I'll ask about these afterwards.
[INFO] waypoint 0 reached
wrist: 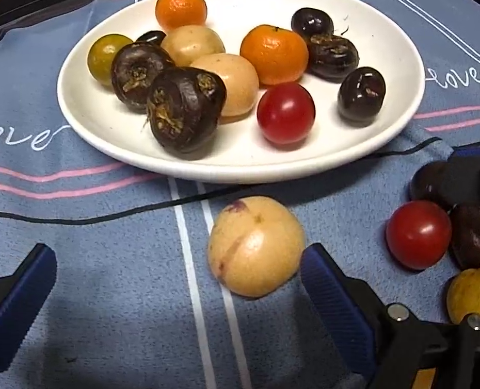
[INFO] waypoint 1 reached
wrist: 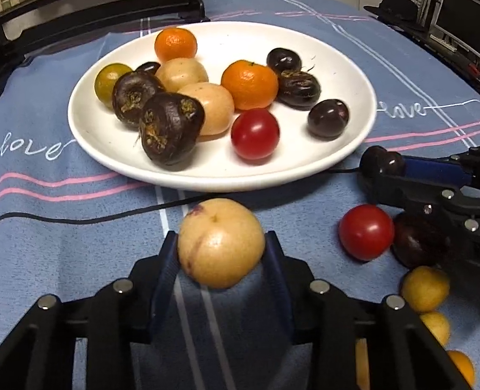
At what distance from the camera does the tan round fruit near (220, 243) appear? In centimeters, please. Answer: 10.7cm.
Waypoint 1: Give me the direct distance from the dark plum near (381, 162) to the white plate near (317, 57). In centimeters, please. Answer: 16.2cm.
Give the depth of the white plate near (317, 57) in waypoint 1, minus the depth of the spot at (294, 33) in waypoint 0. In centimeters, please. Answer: 5.8cm.
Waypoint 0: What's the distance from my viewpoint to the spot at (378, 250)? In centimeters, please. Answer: 14.1cm.
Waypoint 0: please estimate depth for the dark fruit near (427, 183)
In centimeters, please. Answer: 13.7cm.
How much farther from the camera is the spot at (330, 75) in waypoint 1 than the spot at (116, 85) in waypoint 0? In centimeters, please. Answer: 5.7cm.
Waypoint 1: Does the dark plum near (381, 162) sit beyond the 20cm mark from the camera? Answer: No.
